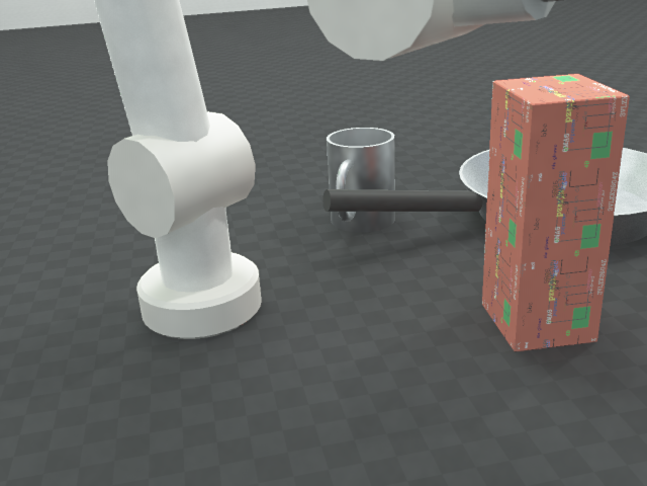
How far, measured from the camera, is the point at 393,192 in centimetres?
70.4

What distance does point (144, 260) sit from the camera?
0.736 metres

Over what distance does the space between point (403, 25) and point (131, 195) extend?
30.0cm

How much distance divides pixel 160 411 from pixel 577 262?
32.6 centimetres

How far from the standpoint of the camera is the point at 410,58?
166.5 cm

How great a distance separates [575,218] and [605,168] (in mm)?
40

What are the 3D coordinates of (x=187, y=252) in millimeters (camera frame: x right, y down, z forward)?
(-112, 8, 578)

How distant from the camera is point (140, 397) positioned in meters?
0.522

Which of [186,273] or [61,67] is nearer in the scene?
[186,273]

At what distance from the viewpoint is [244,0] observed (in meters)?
2.709

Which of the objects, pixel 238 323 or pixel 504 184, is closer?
pixel 504 184

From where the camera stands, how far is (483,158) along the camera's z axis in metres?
0.854

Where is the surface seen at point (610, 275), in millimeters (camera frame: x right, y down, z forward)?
(267, 31, 652)

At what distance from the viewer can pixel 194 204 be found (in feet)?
1.796

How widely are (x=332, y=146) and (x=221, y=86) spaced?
0.812 meters

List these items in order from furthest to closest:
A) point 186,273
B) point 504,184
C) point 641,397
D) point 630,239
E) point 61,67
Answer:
point 61,67 > point 630,239 > point 186,273 > point 504,184 > point 641,397

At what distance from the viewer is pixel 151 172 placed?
0.533 m

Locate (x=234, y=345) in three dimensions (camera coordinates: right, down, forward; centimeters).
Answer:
(-7.4, 8.5, 57.9)

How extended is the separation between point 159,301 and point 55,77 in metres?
1.294

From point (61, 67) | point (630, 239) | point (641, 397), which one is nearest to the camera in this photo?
point (641, 397)

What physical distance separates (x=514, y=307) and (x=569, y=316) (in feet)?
0.145

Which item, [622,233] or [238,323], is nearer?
[238,323]

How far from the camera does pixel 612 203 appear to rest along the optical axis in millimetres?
505
